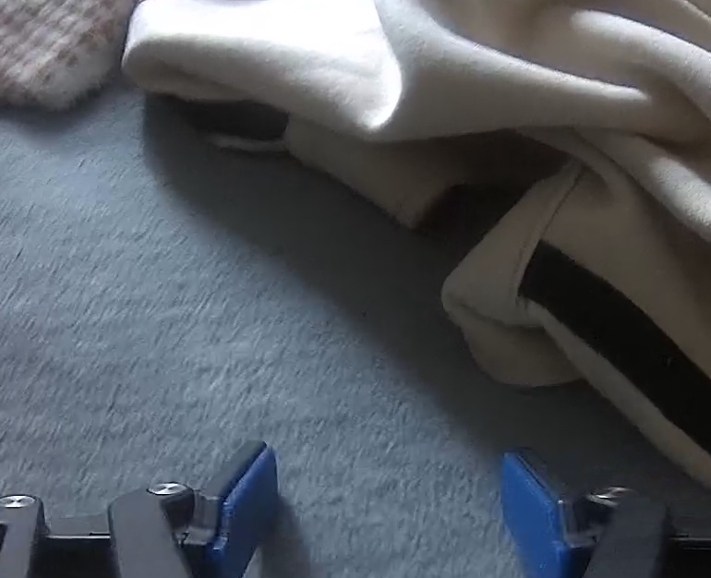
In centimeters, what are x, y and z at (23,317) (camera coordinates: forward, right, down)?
(18.9, -9.9, 0.8)

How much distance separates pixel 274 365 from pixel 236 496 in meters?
0.07

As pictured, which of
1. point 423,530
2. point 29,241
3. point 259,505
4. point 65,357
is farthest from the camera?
point 29,241

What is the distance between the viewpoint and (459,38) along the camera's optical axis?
0.17 metres

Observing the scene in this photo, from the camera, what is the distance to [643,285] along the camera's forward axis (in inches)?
6.00

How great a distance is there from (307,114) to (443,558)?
0.13m

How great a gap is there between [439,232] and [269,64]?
7.8 centimetres

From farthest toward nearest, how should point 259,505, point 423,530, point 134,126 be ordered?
point 134,126, point 423,530, point 259,505

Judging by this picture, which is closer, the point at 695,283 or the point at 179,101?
the point at 695,283

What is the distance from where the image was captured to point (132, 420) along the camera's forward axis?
6.58 inches

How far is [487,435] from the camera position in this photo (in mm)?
170

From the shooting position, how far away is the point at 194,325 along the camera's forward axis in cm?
19.0

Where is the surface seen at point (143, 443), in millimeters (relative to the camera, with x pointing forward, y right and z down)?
(162, -53, 38)

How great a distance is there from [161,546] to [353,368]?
0.335ft

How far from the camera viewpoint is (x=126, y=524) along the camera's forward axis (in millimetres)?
92

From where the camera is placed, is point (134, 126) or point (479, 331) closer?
point (479, 331)

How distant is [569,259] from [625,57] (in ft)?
0.17

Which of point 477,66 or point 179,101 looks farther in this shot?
point 179,101

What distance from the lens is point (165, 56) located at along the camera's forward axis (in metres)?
0.24

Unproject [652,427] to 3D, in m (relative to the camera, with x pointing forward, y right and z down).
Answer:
(0.158, 0.073, 0.034)

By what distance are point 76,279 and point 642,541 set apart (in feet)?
0.57

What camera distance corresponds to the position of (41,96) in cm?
26.5

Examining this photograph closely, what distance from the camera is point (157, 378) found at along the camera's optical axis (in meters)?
0.18
